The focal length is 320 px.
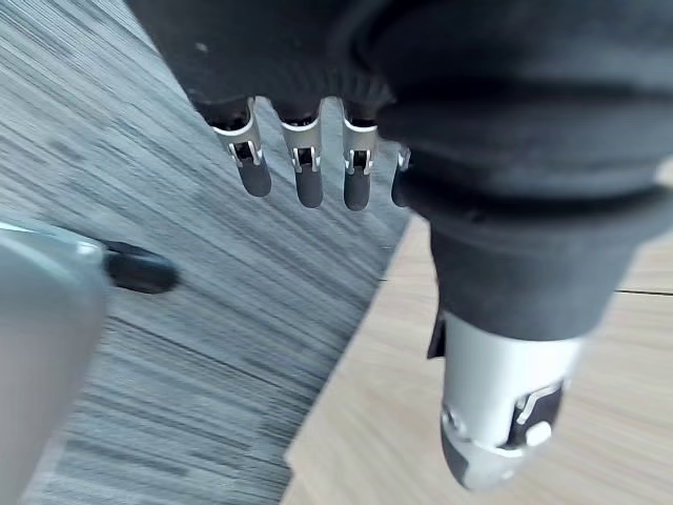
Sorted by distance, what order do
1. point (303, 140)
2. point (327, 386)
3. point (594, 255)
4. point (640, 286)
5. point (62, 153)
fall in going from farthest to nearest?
point (327, 386), point (62, 153), point (640, 286), point (303, 140), point (594, 255)

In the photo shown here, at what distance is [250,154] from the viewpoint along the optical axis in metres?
0.14

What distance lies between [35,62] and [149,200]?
0.24 meters

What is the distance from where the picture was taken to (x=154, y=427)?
536 millimetres

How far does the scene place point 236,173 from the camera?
0.60m

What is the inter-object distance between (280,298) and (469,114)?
627 millimetres

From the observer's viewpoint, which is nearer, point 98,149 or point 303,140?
point 303,140

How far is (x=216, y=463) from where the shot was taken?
587mm

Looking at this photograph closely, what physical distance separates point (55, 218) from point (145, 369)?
268 mm

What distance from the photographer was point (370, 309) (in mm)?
736

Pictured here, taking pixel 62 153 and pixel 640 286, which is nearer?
pixel 640 286

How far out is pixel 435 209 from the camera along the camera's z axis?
6.4 cm

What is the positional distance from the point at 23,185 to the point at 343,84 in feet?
1.99

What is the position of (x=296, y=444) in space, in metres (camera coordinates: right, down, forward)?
(-0.105, 0.388, 0.683)

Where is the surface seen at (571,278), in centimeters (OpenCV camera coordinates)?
(4.4, 0.3, 6.2)

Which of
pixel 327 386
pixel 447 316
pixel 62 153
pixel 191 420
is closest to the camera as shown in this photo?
pixel 447 316

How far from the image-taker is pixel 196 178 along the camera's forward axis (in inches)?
22.33

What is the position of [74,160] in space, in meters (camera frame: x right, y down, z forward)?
(-0.409, -0.155, 0.481)

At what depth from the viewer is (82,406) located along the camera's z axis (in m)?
0.49

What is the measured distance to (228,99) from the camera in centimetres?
6.9

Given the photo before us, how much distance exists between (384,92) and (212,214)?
1.904 feet

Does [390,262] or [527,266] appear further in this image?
[390,262]

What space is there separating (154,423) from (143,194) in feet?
1.26
